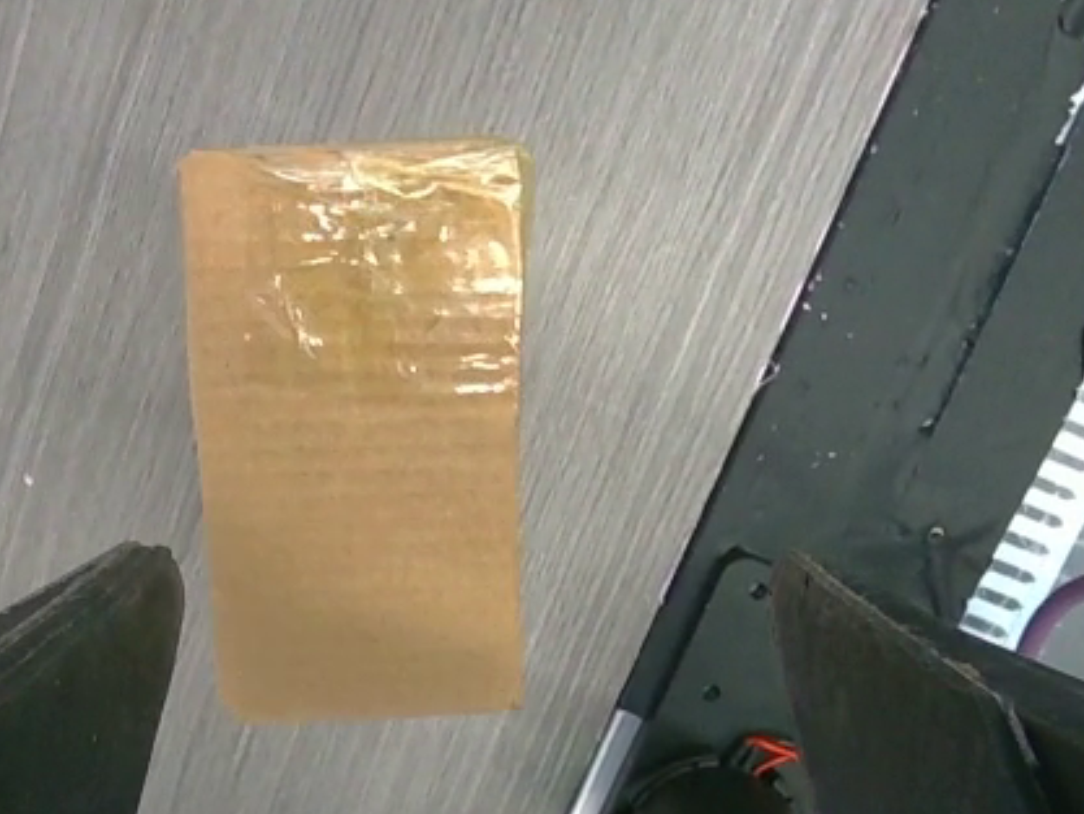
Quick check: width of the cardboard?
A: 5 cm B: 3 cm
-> A
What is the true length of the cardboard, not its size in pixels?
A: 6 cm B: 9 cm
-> B
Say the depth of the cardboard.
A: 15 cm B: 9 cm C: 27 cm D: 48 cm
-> A
